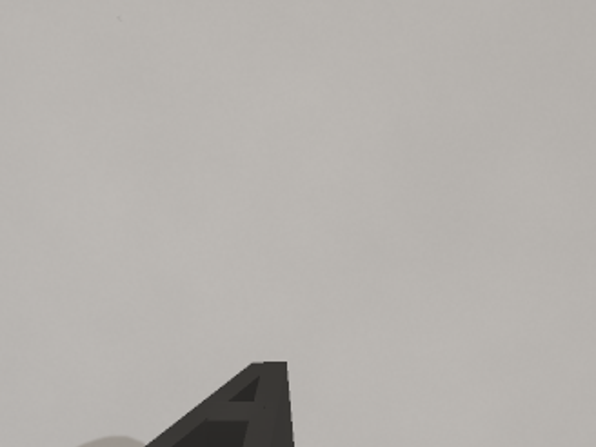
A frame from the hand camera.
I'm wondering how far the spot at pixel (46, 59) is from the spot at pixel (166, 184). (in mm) 30mm
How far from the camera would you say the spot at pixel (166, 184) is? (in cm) 15cm
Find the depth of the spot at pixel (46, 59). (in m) 0.15m
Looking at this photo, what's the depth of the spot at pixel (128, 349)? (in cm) 16cm
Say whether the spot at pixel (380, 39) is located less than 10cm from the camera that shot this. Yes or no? no
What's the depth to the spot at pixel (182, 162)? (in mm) 152mm
